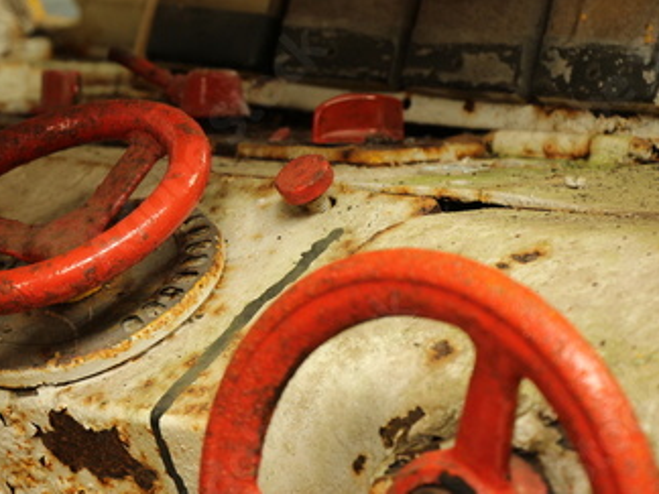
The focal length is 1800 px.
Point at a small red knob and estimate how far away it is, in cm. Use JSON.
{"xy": [358, 118], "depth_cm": 110.0}
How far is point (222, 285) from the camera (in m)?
0.97
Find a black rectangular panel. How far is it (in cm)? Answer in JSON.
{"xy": [621, 21], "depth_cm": 108.1}
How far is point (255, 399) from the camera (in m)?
0.80
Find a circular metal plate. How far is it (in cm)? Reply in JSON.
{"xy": [92, 318], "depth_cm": 95.6}
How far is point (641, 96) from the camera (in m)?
1.07
